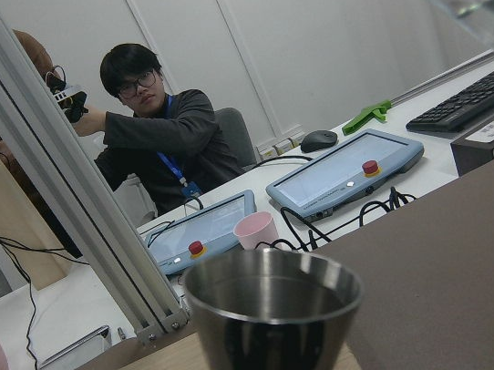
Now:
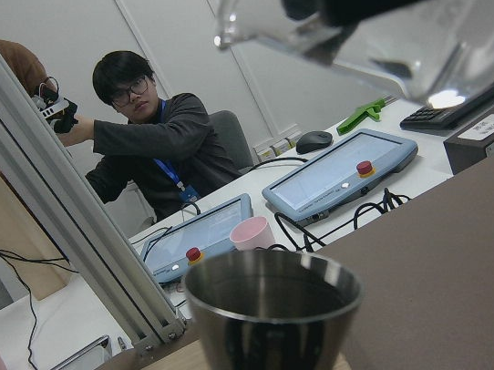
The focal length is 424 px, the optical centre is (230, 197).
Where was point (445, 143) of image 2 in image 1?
[452, 145]
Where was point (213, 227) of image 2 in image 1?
[216, 222]
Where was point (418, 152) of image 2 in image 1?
[424, 154]
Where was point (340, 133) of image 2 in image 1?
[345, 133]
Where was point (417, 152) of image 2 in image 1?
[423, 154]
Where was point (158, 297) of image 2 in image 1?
[163, 287]
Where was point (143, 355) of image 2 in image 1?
[146, 344]
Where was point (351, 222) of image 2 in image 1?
[356, 220]
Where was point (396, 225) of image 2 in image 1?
[402, 223]
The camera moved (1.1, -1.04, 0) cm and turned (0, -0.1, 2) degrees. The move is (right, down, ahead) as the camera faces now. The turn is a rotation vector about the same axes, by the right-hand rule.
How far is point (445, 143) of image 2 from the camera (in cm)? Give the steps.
In image 1: (452, 145)
Lens distortion: small
Corrected for the turn = (452, 145) rotated by (0, 0.1, -2) degrees = (451, 137)
Disparity in x = 451 - 445 = 6 px, too small to triangulate
Estimated depth ≈ 71.0 cm
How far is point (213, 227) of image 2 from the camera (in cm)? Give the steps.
In image 1: (216, 222)
Lens distortion: small
Corrected for the turn = (216, 222) rotated by (0, 0.1, -2) degrees = (218, 222)
Disparity in x = 218 - 213 = 5 px, too small to triangulate
Estimated depth ≈ 95.3 cm
